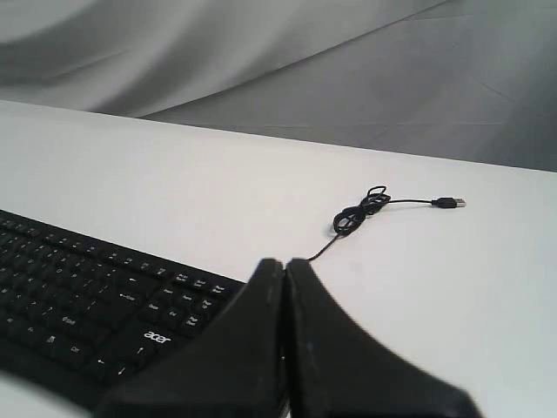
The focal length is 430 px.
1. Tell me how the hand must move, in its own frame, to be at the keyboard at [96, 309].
Left: 146 mm, down: 137 mm, forward: 195 mm.
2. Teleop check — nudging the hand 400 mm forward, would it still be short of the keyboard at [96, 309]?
No.
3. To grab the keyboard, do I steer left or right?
Left.
